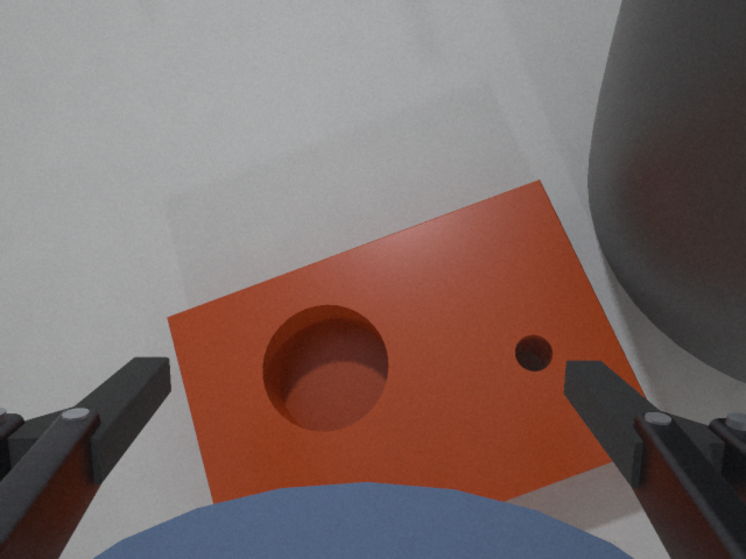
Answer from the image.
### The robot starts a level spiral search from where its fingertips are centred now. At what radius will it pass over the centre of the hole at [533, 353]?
2 in

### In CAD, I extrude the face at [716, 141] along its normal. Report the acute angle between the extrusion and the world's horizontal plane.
1 degree

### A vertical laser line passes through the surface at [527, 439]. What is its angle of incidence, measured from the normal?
0 degrees

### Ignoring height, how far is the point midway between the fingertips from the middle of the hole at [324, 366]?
1 in

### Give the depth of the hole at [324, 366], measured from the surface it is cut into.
1 in

